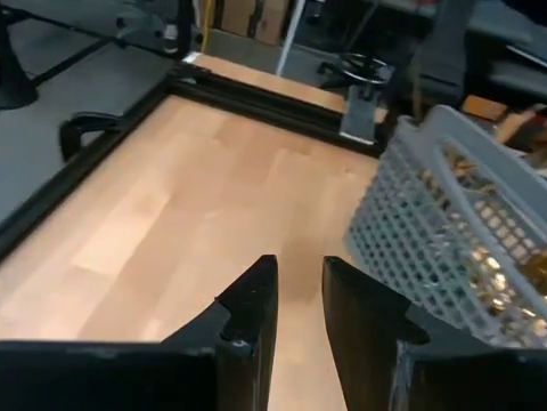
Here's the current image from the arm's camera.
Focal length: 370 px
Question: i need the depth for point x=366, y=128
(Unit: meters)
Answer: 0.600 m.

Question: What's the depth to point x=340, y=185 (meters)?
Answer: 0.517 m.

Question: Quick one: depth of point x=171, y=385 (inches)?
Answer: 1.3 in.

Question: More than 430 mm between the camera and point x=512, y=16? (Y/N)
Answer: Y.

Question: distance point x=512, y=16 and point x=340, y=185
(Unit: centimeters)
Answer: 71.4 cm.

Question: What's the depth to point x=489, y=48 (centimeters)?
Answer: 81.2 cm.

